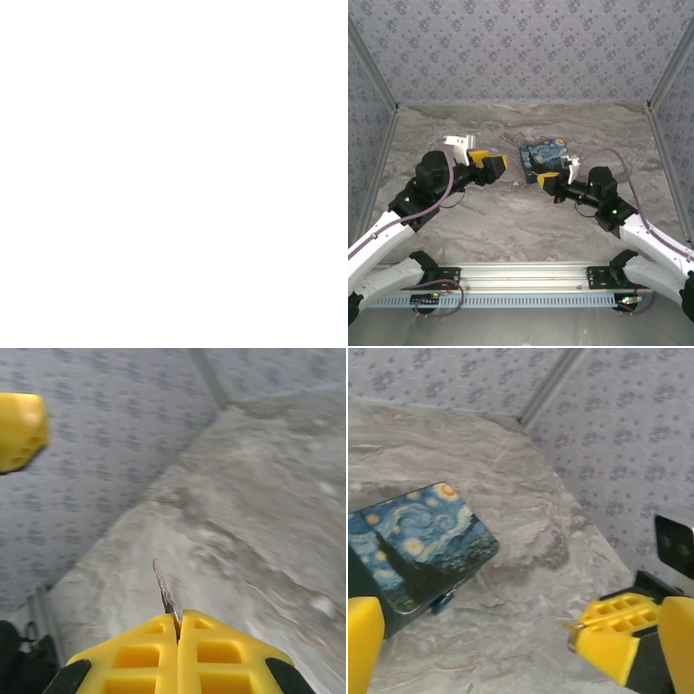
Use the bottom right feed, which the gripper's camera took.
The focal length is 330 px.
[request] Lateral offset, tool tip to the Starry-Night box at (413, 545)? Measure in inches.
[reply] Best guess: 4.7 in left.
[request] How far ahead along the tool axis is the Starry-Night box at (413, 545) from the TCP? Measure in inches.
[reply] Looks like 9.7 in.
